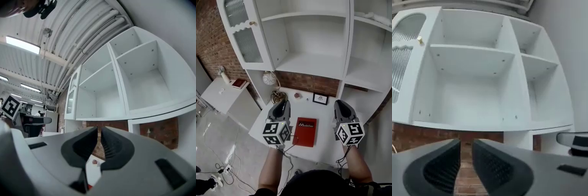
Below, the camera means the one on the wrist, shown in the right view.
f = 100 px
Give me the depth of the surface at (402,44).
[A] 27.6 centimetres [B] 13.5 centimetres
A
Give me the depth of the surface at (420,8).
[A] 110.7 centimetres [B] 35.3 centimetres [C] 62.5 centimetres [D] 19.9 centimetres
B
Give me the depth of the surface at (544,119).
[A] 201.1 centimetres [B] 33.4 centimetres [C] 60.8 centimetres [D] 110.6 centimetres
C
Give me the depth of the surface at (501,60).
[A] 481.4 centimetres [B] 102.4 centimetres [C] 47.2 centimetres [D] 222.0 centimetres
C
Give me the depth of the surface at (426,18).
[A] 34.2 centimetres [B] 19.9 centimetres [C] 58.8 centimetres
A
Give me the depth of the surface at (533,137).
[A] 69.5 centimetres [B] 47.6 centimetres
A
